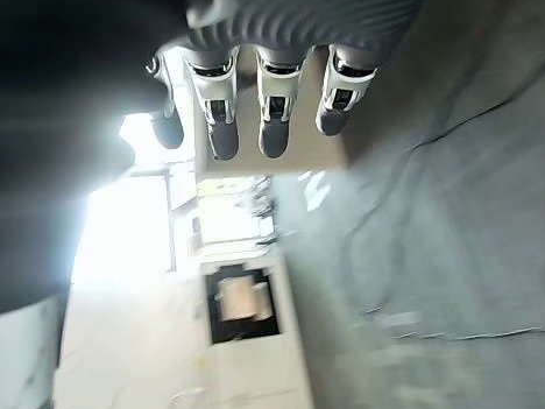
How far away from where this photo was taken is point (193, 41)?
8.0 cm

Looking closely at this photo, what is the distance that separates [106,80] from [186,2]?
0.02 metres

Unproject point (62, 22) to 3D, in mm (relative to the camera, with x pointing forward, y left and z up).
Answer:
(48, 29, 25)

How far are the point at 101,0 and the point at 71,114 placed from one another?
0.058ft

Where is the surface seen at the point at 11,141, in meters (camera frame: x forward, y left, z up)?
(0.052, 0.039, 0.009)

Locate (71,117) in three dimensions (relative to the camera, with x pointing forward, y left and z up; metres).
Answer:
(0.056, 0.032, 0.014)

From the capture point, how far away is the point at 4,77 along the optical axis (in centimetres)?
4.6

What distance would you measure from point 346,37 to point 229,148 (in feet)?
0.34

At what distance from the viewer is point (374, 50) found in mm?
102

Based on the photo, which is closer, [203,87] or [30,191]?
[30,191]

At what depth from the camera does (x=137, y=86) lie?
0.06m

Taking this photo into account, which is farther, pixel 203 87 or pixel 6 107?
pixel 203 87

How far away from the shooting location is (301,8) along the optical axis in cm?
7.8

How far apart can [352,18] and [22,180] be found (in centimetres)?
7.3

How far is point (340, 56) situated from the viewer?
0.437 ft

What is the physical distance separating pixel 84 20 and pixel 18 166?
0.02 m

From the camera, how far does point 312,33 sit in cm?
8.5

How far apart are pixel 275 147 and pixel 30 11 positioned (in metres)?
0.16

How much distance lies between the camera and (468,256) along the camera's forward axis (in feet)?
3.73

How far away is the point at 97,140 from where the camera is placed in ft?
0.21
